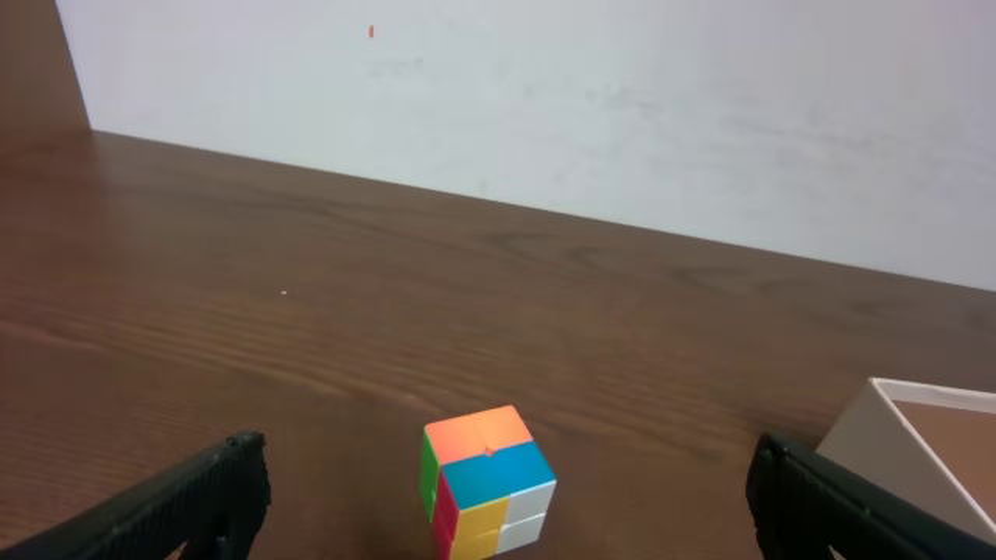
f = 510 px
1. How far forward must the end effector still travel before its fingertips draw level with the cube at (486, 483)? Answer in a sentence.
Ignoring sideways offset, the cube at (486, 483) is ahead of the fingertips along the tool axis by 90mm.
2. Vertical offset of the cube at (486, 483) w.r.t. gripper axis, end-effector frame. Answer in a sentence.
In tool coordinates, the vertical delta from the gripper's pointing axis to the cube at (486, 483) is 106mm down.
